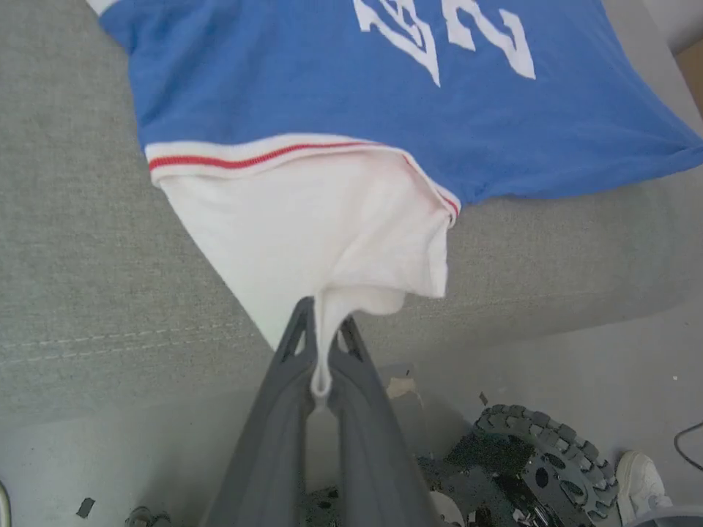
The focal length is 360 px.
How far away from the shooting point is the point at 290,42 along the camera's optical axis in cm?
18.6

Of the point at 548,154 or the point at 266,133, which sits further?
the point at 548,154

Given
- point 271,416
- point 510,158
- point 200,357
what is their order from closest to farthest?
1. point 271,416
2. point 200,357
3. point 510,158

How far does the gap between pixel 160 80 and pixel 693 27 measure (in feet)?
4.355

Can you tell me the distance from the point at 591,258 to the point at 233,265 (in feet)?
0.928

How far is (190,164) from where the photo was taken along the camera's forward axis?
0.153 m

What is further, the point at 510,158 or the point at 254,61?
the point at 510,158

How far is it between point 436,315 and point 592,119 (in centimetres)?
21.3

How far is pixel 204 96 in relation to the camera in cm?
16.0

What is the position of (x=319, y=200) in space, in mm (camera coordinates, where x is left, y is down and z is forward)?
(16, -30, 173)

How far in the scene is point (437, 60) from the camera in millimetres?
228

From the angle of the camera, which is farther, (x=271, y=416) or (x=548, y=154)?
(x=548, y=154)

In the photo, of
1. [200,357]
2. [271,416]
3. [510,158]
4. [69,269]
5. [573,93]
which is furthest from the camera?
[573,93]

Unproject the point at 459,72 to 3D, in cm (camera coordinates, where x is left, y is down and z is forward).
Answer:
(-7.0, -12.5, 23.4)

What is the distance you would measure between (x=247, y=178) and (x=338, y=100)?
2.70 inches

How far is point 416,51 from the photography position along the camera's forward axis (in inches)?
8.75

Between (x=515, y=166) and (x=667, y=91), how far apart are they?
0.296m

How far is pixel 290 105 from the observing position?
0.178 meters

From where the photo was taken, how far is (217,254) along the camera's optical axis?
0.531 ft

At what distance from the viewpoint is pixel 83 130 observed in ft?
0.471

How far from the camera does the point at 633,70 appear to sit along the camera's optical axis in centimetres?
33.8

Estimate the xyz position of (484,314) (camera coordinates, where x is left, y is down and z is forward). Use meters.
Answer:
(-0.088, 0.034, 0.245)

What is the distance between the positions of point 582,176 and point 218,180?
244 mm
